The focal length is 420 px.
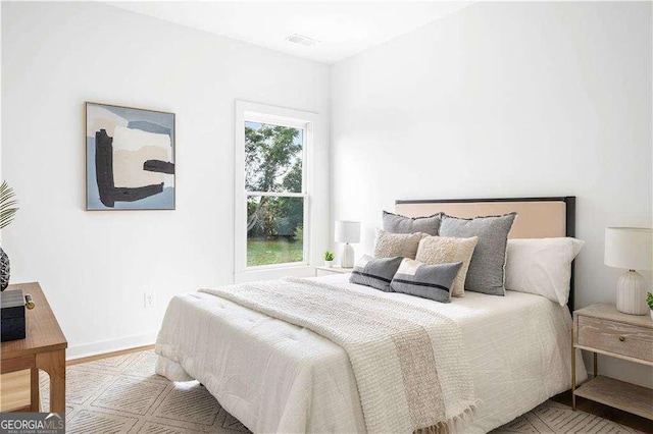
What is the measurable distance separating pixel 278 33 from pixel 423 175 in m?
1.85

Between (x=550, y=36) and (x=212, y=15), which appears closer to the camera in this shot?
(x=550, y=36)

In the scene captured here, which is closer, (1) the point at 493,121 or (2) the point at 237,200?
(1) the point at 493,121

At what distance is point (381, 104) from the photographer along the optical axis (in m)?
4.12

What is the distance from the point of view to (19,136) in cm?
300

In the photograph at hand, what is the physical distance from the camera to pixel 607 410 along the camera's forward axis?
244 cm

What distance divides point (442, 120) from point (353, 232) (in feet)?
4.20

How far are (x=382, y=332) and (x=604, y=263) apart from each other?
1512 millimetres

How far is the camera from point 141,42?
3.50 metres

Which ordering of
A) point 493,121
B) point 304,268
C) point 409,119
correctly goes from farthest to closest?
point 304,268 > point 409,119 > point 493,121

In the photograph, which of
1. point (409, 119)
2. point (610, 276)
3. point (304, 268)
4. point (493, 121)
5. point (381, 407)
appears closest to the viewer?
point (381, 407)

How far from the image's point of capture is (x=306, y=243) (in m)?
4.65

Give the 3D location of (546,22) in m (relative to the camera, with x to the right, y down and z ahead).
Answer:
(1.50, -1.33, 2.89)

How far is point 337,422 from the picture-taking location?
1557 mm

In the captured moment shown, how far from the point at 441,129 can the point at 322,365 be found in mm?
2570

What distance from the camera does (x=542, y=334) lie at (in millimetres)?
2371

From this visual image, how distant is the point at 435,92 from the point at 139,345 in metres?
3.30

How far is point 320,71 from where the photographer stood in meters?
4.62

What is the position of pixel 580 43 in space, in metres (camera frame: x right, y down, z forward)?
(1.64, -1.12, 2.73)

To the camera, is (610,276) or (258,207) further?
(258,207)

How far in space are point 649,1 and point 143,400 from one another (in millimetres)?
3793

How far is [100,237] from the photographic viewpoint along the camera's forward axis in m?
3.34

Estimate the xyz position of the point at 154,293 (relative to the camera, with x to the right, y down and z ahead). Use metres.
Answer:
(-1.47, 0.66, 3.62)
